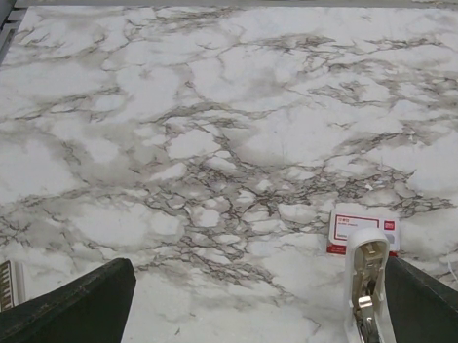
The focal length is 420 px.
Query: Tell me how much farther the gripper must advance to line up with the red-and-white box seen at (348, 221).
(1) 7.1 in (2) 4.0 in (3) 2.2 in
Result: 1
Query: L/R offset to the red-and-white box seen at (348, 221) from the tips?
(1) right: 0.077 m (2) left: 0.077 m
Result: 1
